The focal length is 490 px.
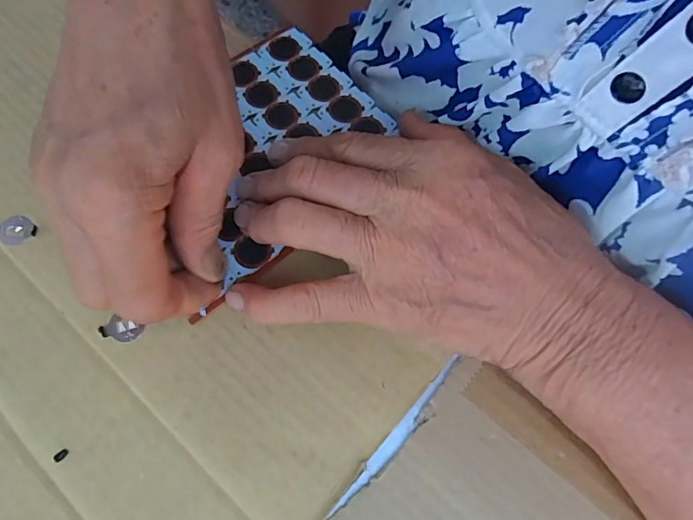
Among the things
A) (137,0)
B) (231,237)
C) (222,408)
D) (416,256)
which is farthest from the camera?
(231,237)

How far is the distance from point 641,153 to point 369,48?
0.615ft

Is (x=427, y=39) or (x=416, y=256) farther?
(x=427, y=39)

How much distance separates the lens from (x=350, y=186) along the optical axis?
19.6cm

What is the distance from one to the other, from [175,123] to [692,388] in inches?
7.55

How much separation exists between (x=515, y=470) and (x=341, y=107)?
0.640ft

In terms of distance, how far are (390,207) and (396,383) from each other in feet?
0.262

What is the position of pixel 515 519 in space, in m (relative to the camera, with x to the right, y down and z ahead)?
(0.066, 0.103, 0.203)

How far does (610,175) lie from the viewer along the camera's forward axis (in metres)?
0.220

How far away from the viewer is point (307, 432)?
8.20 inches

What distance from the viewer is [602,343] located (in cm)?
18.7

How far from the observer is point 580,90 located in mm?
204

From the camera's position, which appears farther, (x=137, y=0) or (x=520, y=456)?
(x=520, y=456)

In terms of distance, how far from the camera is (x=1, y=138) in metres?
0.249

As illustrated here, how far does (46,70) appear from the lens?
268 millimetres

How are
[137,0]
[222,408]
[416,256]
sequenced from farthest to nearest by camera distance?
[222,408] → [416,256] → [137,0]

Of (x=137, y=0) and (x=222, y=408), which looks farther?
(x=222, y=408)

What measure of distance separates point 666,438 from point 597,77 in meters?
0.131

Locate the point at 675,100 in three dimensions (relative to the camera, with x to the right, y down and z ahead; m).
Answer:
(0.111, -0.054, 0.181)

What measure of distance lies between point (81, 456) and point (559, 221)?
0.217m

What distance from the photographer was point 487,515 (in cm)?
20.2

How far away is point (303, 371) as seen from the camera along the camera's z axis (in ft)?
0.713

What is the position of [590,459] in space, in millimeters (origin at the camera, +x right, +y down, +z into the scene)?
(99, 82, 214)
